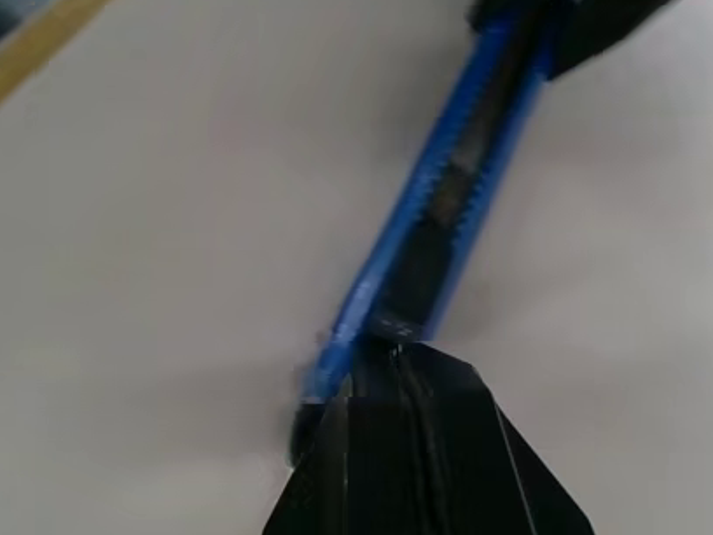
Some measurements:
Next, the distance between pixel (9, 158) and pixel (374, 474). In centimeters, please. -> 7.5 centimeters.
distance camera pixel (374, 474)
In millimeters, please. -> 63 millimeters.
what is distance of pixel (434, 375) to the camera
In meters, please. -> 0.081 meters.
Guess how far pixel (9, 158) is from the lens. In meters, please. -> 0.103 meters.
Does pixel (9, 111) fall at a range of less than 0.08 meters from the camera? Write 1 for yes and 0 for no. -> 0
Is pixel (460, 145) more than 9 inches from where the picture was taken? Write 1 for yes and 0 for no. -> 0
